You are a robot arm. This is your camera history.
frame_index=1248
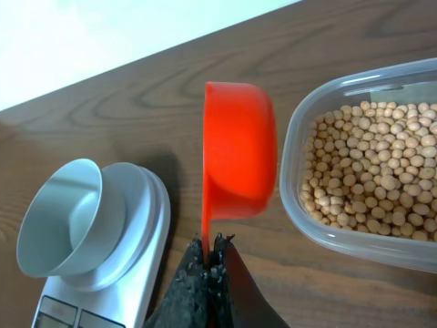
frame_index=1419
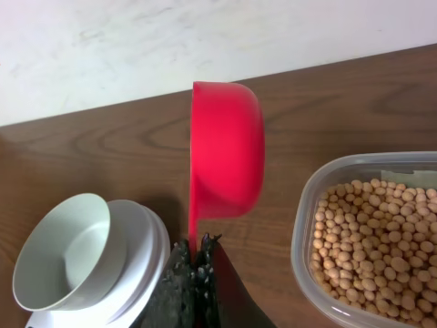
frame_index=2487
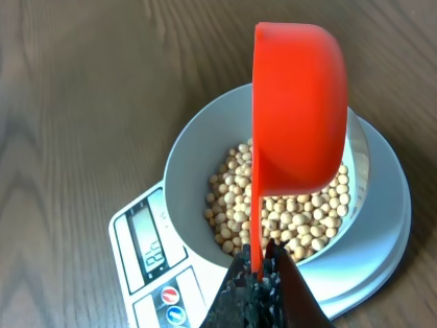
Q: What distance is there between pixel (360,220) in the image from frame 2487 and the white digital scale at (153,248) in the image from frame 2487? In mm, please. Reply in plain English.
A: 154mm or so.
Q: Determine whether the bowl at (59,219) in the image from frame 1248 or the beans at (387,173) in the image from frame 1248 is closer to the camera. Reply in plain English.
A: The beans is closer.
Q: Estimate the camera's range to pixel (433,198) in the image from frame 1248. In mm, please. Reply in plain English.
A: 164mm.
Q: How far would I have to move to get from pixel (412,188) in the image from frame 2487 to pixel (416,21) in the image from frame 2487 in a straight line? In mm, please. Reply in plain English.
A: roughly 168mm
